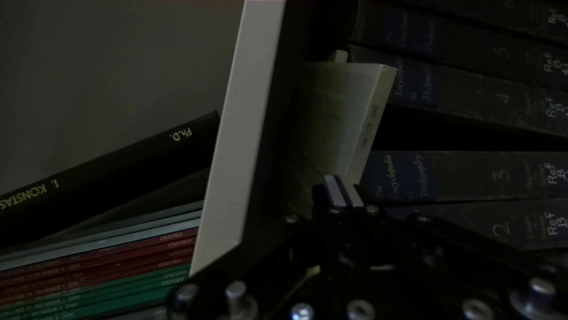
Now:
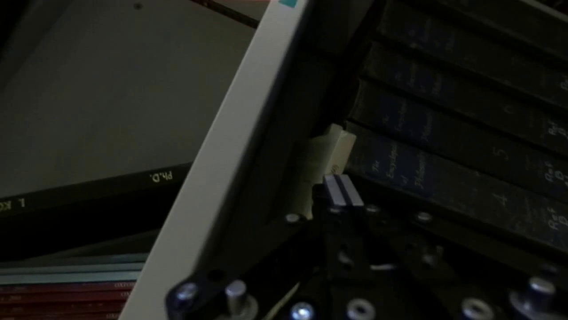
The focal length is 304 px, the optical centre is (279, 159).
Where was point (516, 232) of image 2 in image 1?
[518, 128]
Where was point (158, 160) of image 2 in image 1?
[156, 115]
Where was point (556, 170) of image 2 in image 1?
[554, 61]
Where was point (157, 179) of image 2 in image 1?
[177, 138]
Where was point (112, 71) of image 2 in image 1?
[80, 25]
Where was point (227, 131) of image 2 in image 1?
[247, 80]
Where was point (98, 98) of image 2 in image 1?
[74, 59]
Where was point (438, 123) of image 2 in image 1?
[440, 31]
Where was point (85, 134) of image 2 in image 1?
[73, 100]
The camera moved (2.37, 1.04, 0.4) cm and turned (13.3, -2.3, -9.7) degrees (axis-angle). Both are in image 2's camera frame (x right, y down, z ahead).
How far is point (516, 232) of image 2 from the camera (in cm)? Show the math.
In image 1: (518, 128)
Lens distortion: small
Without the rotation = (518, 128) rotated by (-13.3, 2.3, 9.7) degrees = (539, 243)
Shift in x = 539 − 516 = 23 px
Pixels from centre = 539 − 279 = 260 px
Depth = (focal length × move right − pixels from centre × move ahead) ÷ shift = (304 × 2.37 − 260 × 0.4) ÷ 23 = (720.48 − 104) ÷ 23 = 616.48 ÷ 23 = 26.8 cm
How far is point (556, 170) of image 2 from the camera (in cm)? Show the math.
In image 1: (554, 61)
Lens distortion: small
Without the rotation = (554, 61) rotated by (-13.3, 2.3, 9.7) degrees = (575, 180)
Shift in x = 575 − 556 = 19 px
Pixels from centre = 575 − 279 = 296 px
Depth = (focal length × move right − pixels from centre × move ahead) ÷ shift = (304 × 2.37 − 296 × 0.4) ÷ 19 = (720.48 − 118.4) ÷ 19 = 602.08 ÷ 19 = 31.7 cm
